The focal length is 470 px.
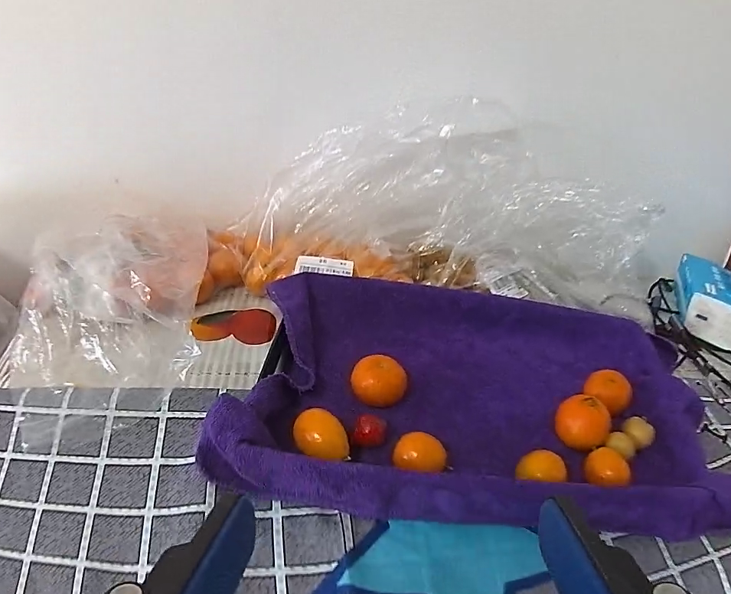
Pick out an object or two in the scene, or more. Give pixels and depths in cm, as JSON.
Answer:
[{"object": "small red strawberry", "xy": [369, 432], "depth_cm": 29.8}, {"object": "purple towel", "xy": [482, 336], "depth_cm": 41.6}]

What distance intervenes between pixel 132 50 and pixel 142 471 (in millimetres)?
416

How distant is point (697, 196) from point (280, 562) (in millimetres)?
672

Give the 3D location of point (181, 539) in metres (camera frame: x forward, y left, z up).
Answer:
(0.232, 0.110, -0.135)

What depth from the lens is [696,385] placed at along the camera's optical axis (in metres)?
0.39

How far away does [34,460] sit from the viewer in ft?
0.86

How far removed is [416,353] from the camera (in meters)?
0.39

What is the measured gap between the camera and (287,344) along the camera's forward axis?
1.167 feet

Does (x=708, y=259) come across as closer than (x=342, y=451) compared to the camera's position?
No

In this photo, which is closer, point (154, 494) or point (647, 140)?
point (154, 494)

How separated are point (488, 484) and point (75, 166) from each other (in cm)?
53.2

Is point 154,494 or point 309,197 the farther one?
point 309,197

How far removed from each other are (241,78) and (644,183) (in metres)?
0.50

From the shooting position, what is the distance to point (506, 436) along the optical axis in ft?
1.04

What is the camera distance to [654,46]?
434 millimetres

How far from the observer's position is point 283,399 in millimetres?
316

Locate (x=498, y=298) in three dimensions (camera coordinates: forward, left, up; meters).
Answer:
(0.417, -0.120, 0.000)

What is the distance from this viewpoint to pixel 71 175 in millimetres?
465
